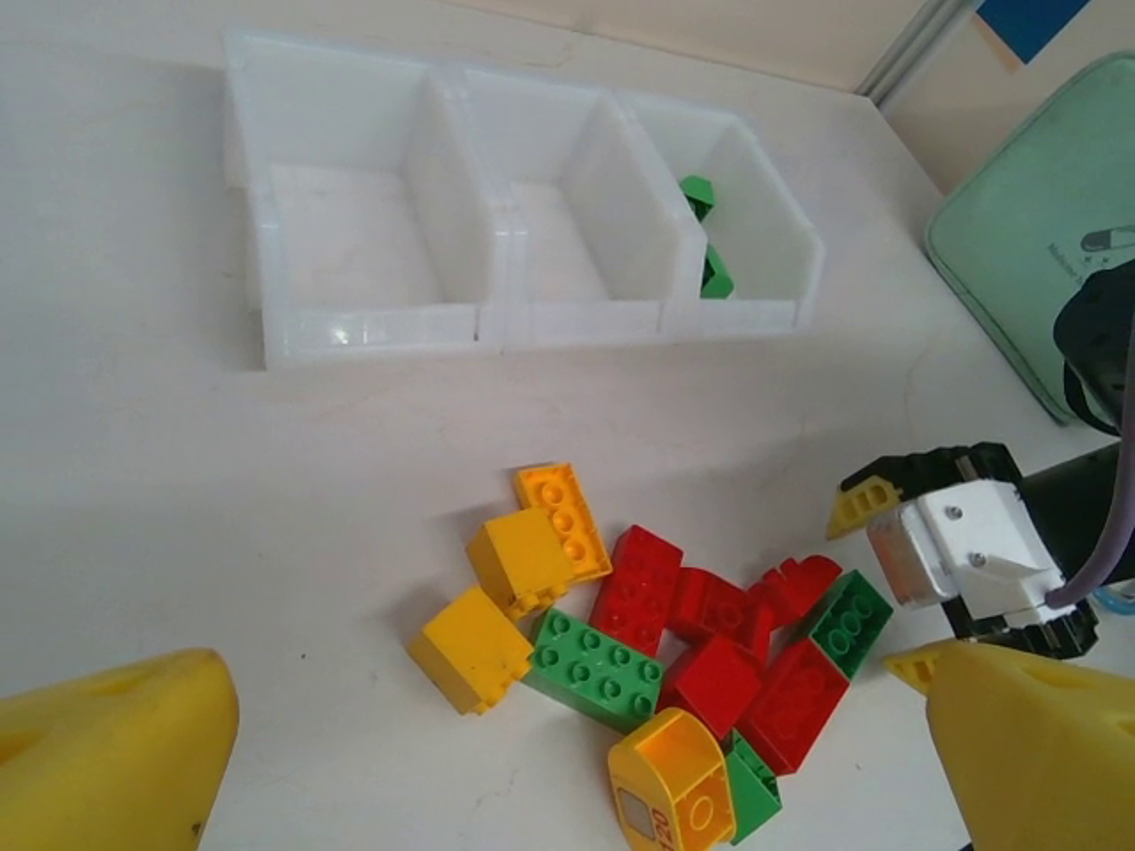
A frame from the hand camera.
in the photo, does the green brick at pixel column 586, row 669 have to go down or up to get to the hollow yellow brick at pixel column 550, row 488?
up
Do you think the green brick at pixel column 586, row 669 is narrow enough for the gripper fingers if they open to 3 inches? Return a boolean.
true
